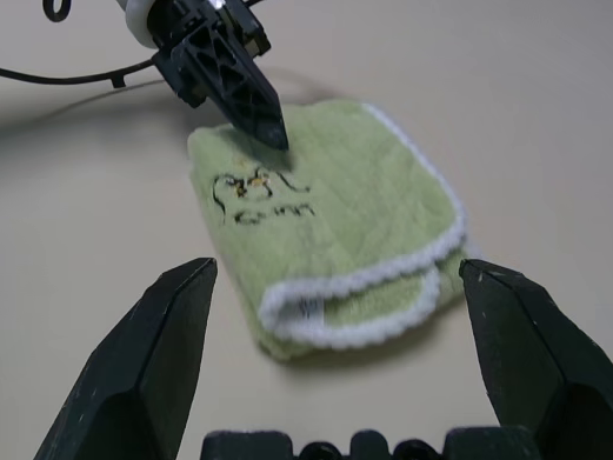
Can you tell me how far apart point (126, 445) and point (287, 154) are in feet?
0.78

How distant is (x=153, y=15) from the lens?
0.30 m

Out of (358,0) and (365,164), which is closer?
(365,164)

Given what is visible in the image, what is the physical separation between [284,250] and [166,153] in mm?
141

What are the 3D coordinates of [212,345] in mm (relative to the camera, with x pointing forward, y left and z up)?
(220, 45, -55)

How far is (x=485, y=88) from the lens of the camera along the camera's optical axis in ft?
1.49

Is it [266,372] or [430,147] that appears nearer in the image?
[266,372]

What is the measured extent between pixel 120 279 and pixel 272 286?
86 mm

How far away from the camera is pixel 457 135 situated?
38.5cm

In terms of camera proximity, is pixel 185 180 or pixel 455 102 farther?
pixel 455 102

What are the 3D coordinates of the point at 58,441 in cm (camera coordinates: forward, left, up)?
(6.6, 3.7, -3.1)

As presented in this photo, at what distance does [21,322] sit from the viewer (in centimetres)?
21.5

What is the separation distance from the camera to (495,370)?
0.10 m

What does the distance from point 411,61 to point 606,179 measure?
21.6cm

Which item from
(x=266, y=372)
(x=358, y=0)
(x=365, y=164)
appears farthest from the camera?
(x=358, y=0)

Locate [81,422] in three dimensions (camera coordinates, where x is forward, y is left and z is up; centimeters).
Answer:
(6.8, 3.4, -2.9)

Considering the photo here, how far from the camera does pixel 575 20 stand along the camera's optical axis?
2.097 feet

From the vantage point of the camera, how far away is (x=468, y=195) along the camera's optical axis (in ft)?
1.07

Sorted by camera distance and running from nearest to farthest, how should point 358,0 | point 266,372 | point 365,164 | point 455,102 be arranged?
point 266,372 < point 365,164 < point 455,102 < point 358,0

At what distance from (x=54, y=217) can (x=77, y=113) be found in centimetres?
11.8

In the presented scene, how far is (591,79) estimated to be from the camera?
0.50 m

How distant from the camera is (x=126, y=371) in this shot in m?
0.08

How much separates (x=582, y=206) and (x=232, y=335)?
26.7cm
